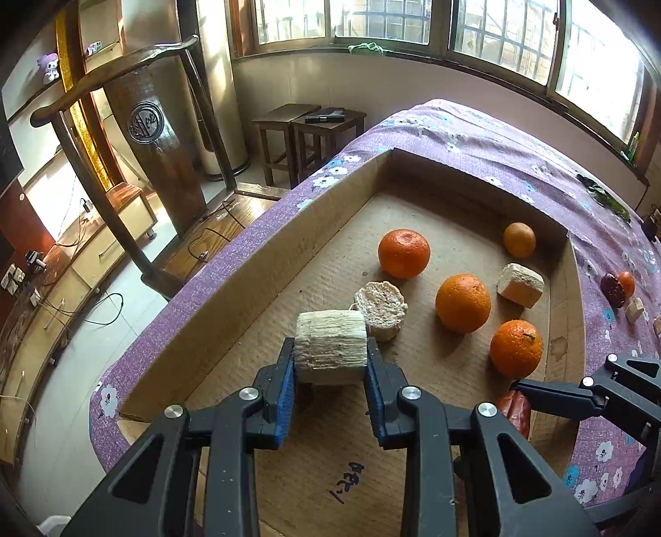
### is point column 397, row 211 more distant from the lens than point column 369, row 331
Yes.

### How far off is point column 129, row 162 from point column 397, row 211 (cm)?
Approximately 193.0 cm.

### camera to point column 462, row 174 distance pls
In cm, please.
Approximately 20.2 cm.

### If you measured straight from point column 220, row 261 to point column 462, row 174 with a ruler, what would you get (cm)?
Approximately 22.7 cm.

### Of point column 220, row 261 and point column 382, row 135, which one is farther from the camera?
Point column 382, row 135.

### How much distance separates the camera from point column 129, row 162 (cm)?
Approximately 122.0 cm.

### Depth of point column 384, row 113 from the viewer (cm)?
Approximately 116.7 cm.

